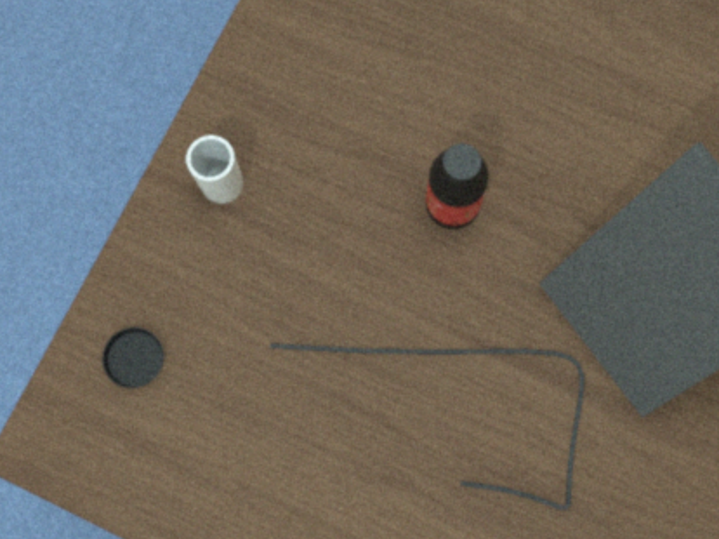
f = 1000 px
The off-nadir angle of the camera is 14 degrees.
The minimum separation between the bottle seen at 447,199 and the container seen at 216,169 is 0.165 m.
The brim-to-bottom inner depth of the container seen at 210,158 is 0.063 m.
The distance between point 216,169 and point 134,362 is 0.188 m.
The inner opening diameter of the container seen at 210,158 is 0.035 m.
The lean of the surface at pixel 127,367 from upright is 90 degrees.
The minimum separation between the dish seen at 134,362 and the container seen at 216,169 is 0.130 m.
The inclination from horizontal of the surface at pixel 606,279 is 56 degrees.
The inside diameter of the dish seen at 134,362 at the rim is 0.051 m.
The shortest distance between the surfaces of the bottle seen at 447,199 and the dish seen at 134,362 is 0.262 m.
